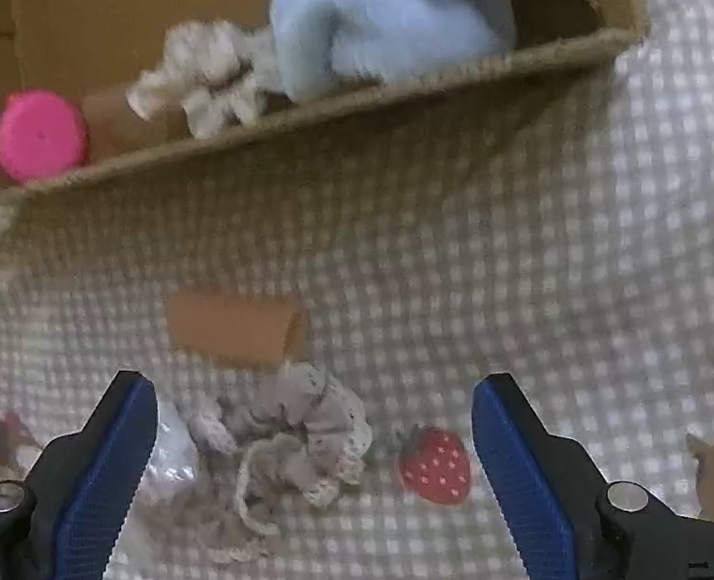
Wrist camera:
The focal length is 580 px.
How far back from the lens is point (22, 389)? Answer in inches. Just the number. 9.3
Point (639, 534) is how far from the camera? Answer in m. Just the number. 0.070
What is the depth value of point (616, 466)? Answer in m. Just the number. 0.143
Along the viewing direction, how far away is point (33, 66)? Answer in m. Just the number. 0.256
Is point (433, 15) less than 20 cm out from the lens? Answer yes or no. Yes
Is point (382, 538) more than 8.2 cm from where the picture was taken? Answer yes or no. Yes
